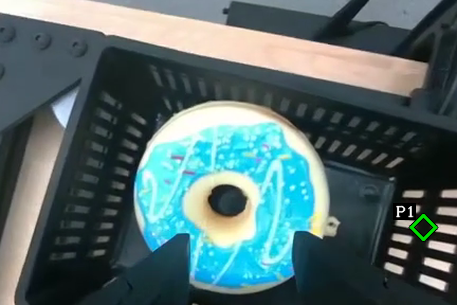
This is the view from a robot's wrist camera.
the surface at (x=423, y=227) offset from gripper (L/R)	right: 75 mm
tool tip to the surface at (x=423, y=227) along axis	28 mm
